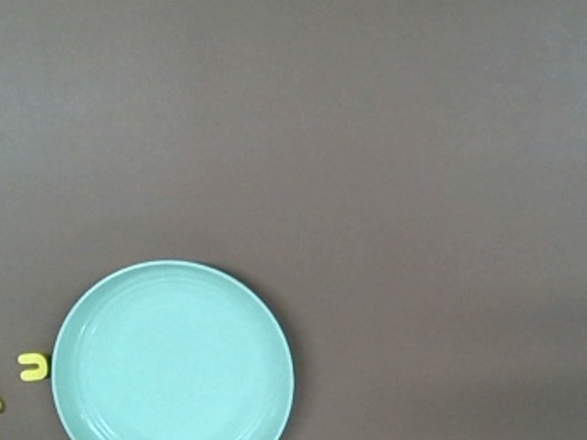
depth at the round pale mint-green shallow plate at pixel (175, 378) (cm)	55.7
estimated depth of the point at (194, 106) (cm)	54.6
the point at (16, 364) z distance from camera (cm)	56.4
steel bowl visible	no
